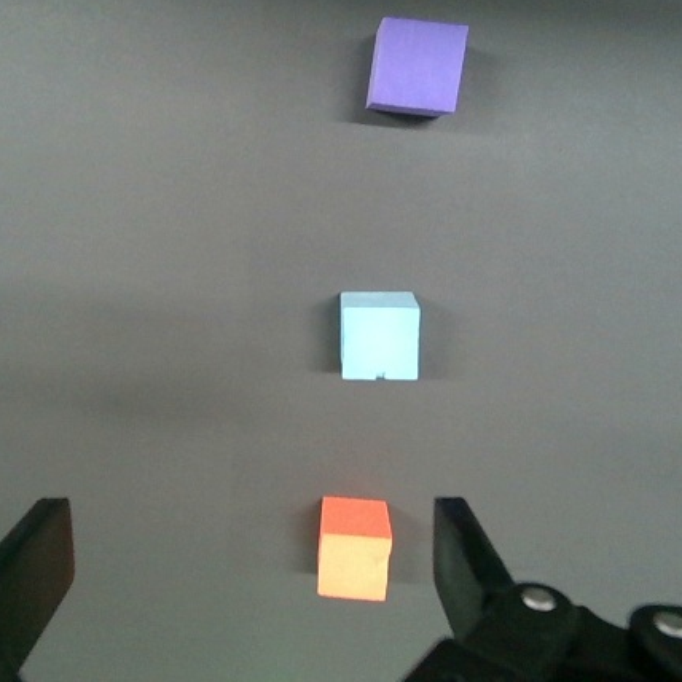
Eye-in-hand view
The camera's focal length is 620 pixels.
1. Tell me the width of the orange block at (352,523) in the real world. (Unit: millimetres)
61 mm
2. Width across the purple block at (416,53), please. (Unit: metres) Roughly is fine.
0.06 m
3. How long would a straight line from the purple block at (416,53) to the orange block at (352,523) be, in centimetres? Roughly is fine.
39 cm
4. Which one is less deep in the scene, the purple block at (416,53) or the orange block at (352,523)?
The purple block
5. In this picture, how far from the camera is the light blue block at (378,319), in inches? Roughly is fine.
19 in
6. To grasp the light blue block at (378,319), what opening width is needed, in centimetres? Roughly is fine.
6 cm
